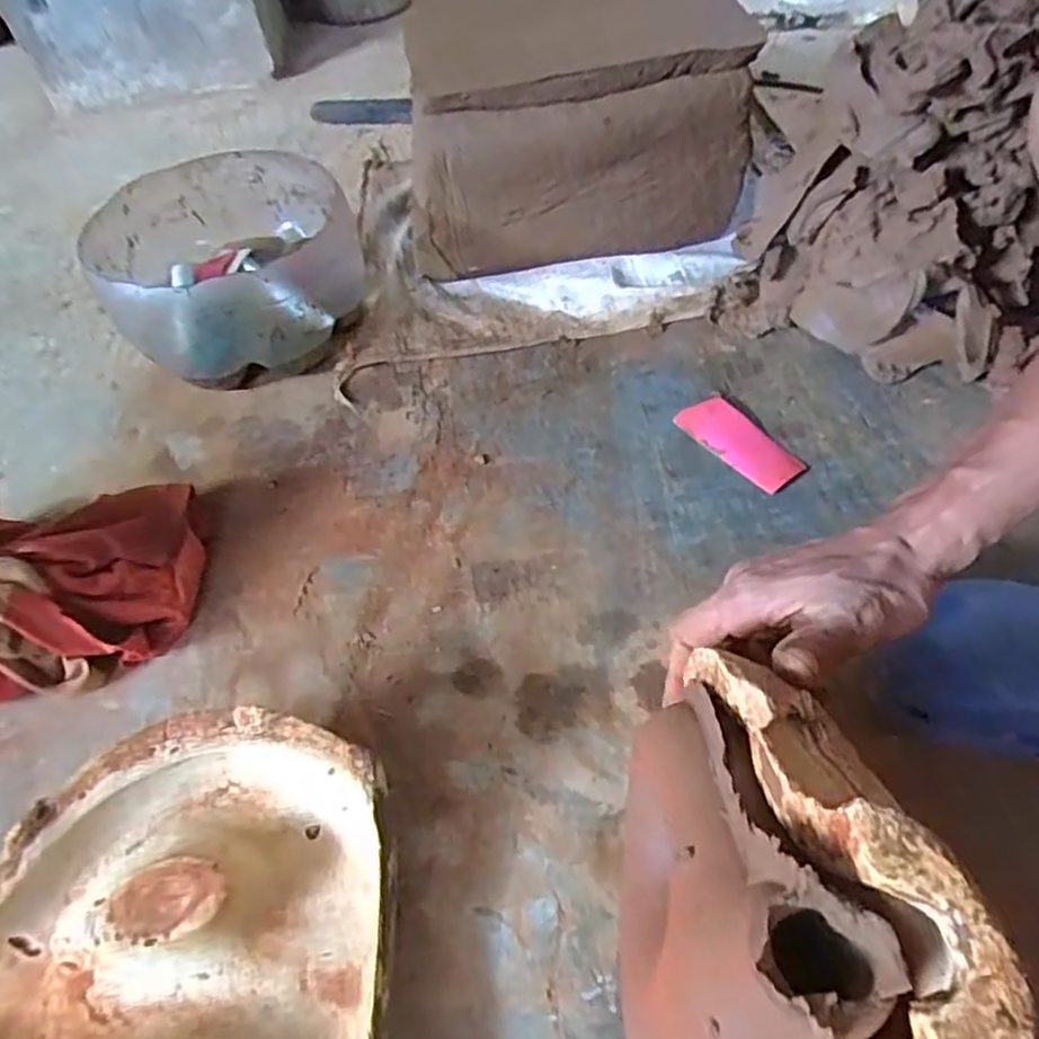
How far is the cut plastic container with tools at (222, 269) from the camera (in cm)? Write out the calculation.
Edge pixels: (77, 258), (364, 258)
Real size: about 28.5 cm
Apparent size = 364 - 77 = 287 px
Focal length: about 710 px
Distance from the camera = focal length * real size / apparent size = 710 * 28.5 / 287 = 70.5 cm
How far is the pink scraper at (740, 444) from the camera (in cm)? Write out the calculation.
Edge pixels: (691, 406), (790, 483)
Real size: about 10.5 cm
Apparent size = sqrt((790 - 691)^2 + (483 - 406)^2) = 125 px
Distance from the camera = focal length * real size / apparent size = 710 * 10.5 / 125 = 59.6 cm
